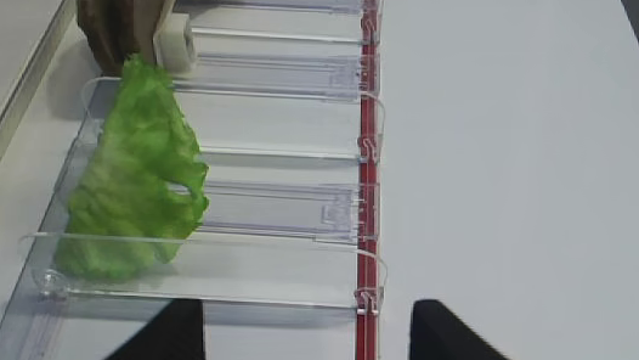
the lettuce leaf width across:
6.3 centimeters
the red strip observed depth:
29.9 centimeters
the lettuce leaf depth (from camera):
29.2 centimeters
d(the lettuce leaf @ (133, 183), the red strip @ (368, 348)):
14.3 centimeters
